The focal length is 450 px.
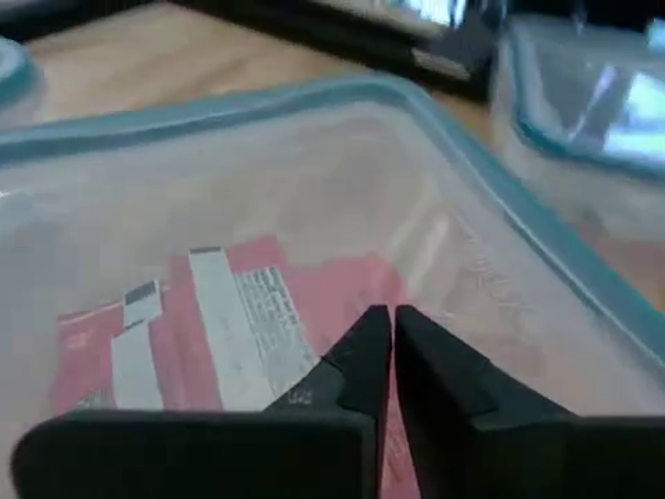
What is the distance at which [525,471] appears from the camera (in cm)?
4.0

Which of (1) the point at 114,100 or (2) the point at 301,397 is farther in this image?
(1) the point at 114,100

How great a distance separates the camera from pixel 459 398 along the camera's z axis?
63mm

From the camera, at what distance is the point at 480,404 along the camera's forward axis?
0.06 meters

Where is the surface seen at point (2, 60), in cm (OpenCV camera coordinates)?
(-18.2, -10.4, 25.2)

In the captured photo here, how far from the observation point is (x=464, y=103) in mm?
272

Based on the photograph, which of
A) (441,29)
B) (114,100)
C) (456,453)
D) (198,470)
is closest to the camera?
(198,470)

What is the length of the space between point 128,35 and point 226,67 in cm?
7.7

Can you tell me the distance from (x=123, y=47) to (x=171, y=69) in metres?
0.04

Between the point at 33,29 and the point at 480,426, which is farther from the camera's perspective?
the point at 33,29

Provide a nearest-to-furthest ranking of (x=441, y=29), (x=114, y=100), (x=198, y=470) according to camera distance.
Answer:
(x=198, y=470) → (x=114, y=100) → (x=441, y=29)

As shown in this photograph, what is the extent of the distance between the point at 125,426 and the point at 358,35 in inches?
12.38

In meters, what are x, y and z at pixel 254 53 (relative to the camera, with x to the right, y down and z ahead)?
(-0.051, -0.128, 0.294)

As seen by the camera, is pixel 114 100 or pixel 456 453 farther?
pixel 114 100

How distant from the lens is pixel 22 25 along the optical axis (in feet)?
0.95

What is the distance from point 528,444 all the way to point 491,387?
0.03 meters

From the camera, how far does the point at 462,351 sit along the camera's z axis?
3.10 inches

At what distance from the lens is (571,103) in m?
0.27

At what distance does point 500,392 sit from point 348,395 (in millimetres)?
22

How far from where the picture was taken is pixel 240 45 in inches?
11.82

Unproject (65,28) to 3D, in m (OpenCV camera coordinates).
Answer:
(-0.174, -0.145, 0.298)

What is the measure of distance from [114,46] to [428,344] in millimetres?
294

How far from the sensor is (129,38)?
0.29 m
